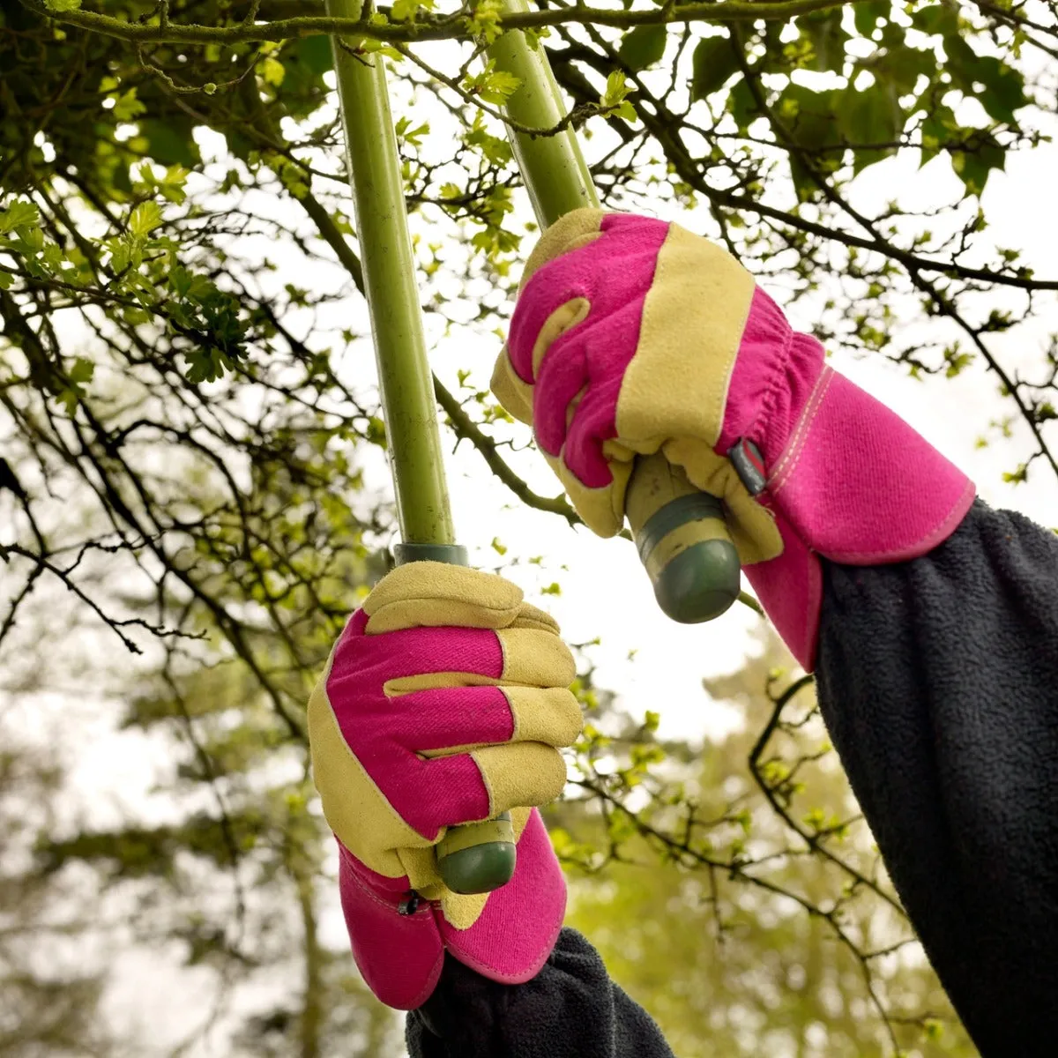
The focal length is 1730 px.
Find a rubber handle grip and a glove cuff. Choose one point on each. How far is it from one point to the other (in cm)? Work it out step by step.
Rubber handle grip: pixel (488, 836), depth ≈ 68.9 cm
Glove cuff: pixel (850, 502), depth ≈ 66.6 cm
Offset across the image ≈ 19.2 cm
Depth offset = 68.9 − 66.6 = 2.3 cm
Distance = √(offset across the image² + depth offset²) = √(19.2² + 2.3²) = 19.3 cm
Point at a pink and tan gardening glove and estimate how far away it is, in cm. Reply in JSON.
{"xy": [712, 408], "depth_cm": 64.5}
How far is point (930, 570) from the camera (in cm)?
65.8
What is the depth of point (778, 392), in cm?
67.5
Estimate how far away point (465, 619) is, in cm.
72.3
